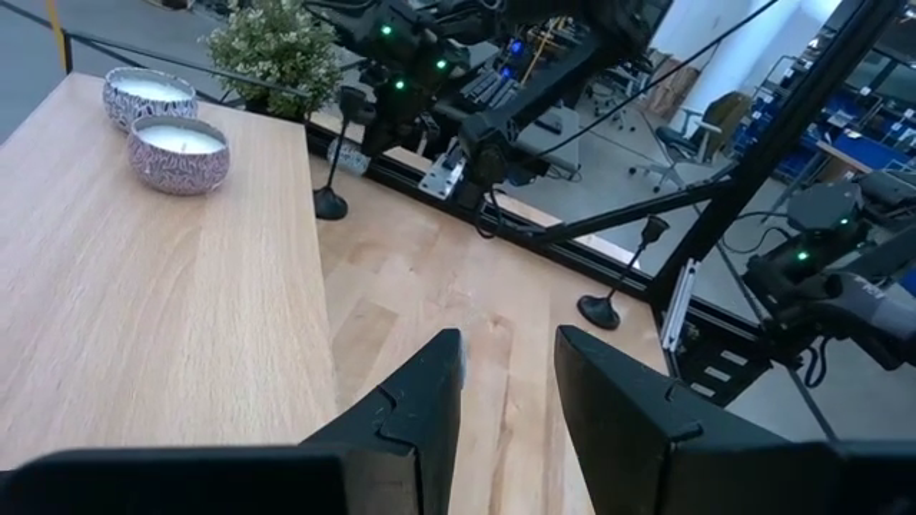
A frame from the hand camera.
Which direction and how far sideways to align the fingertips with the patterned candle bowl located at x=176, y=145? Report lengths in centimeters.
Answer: 21 centimeters left
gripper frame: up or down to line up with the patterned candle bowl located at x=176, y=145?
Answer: up
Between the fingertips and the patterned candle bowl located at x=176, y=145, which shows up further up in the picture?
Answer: the patterned candle bowl located at x=176, y=145
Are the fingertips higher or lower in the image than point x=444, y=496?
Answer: higher
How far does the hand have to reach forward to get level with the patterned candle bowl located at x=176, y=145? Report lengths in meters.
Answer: 0.23 meters
